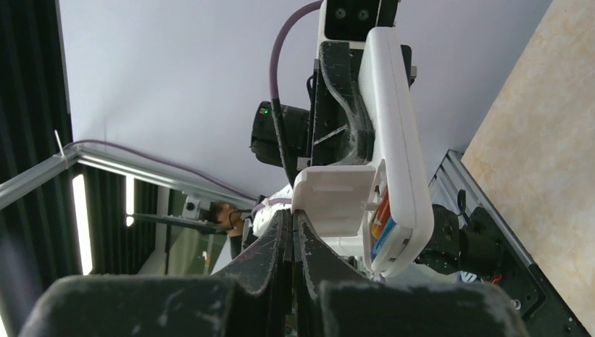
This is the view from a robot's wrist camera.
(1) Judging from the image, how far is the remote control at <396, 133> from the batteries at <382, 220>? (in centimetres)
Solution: About 3.7 centimetres.
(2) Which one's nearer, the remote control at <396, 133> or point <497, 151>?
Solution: The remote control at <396, 133>.
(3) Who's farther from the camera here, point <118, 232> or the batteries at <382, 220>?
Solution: Point <118, 232>.
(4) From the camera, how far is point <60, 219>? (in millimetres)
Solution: About 2700 millimetres.
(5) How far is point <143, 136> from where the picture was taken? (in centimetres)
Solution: About 81.3 centimetres.
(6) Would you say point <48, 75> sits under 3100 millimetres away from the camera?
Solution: Yes.
